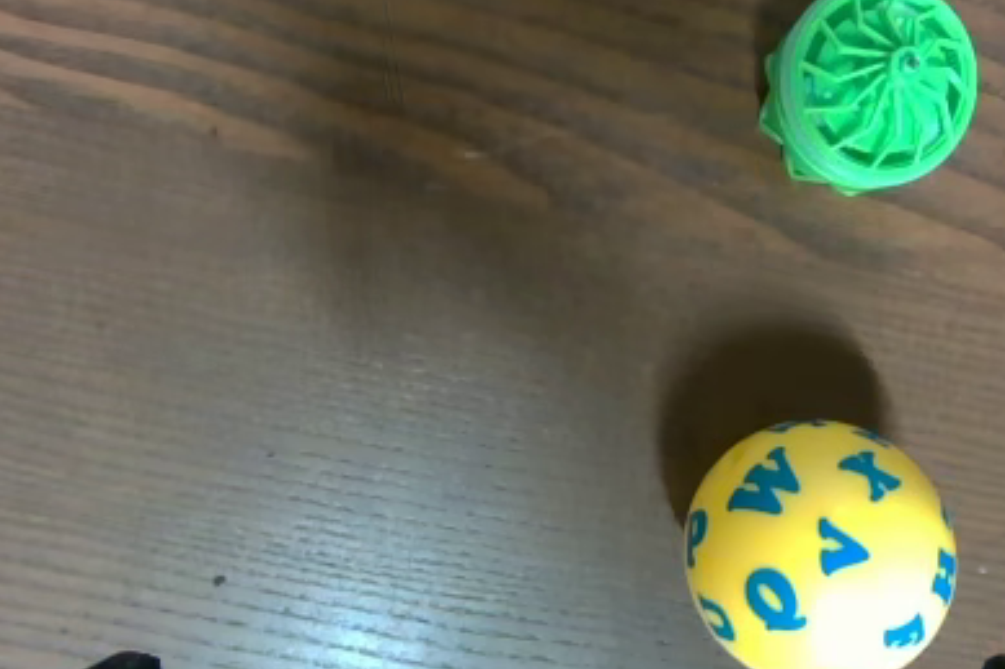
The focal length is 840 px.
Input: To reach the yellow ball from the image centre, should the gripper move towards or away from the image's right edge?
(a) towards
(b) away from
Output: a
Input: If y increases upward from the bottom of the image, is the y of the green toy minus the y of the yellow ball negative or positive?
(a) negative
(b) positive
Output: b
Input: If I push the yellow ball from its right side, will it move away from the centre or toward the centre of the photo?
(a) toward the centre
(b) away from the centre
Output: a
